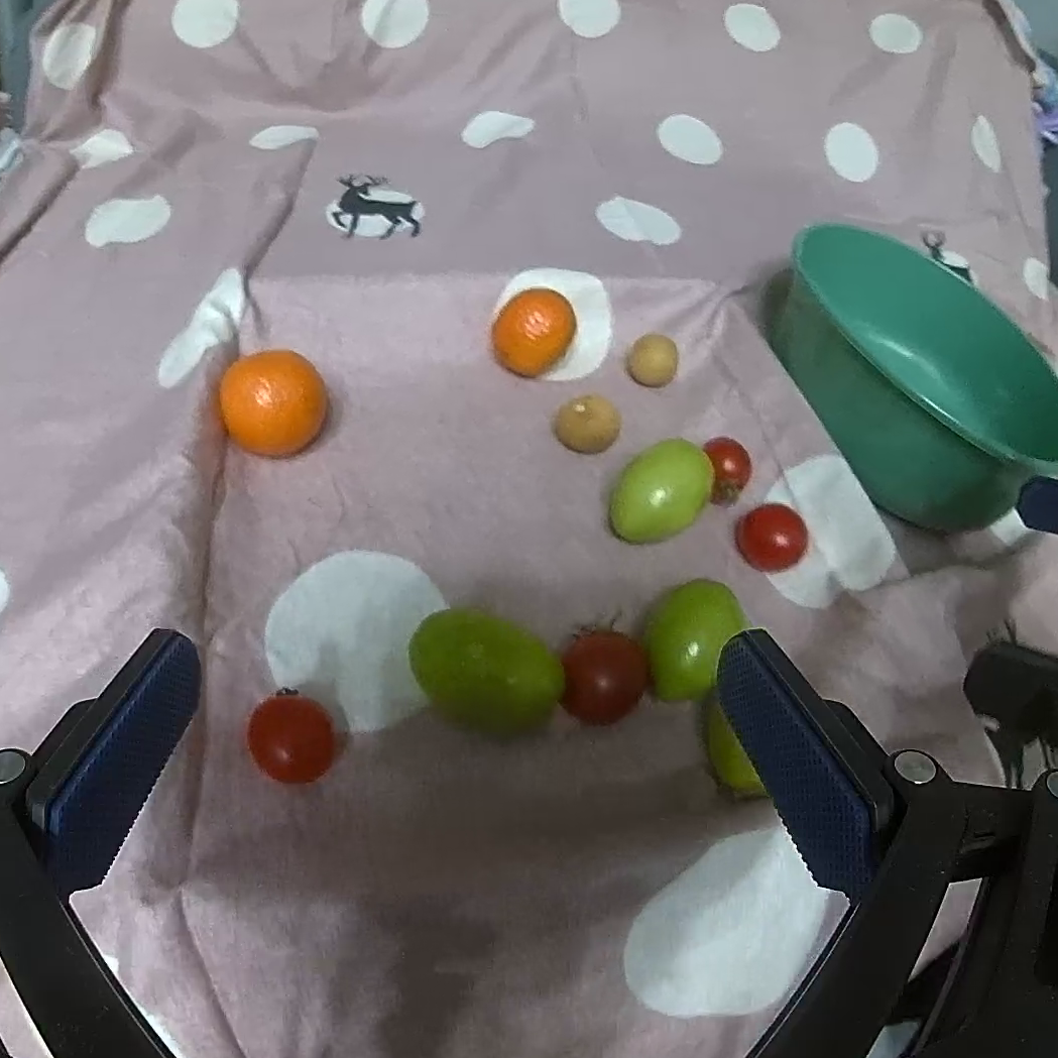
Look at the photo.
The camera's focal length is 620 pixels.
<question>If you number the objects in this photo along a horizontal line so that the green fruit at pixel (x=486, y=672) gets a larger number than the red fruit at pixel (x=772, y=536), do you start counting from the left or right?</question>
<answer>right</answer>
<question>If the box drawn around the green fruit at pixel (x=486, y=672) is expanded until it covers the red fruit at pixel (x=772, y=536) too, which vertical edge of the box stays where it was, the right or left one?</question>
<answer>left</answer>
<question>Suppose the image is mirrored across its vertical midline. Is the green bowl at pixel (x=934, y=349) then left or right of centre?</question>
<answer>left</answer>
